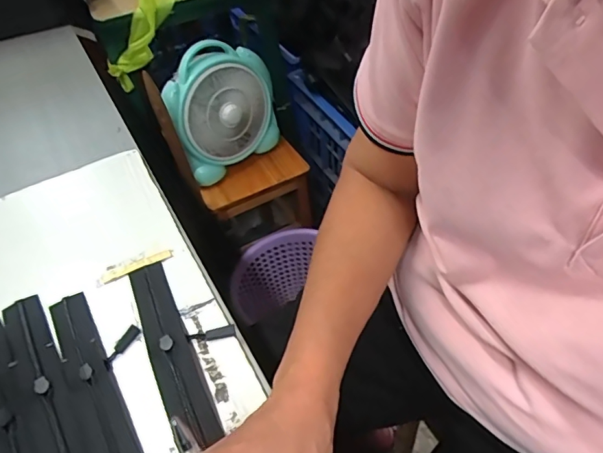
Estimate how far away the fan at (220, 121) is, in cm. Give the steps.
Edges: (195, 43), (243, 160)
Real size ≈ 24.7 cm
Size in the image = sqrt((243 - 195)^2 + (160 - 43)^2) = 126 px
Focal length ≈ 490 px
Depth = focal length * real size / size in the image = 490 * 24.7 / 126 = 96.1 cm
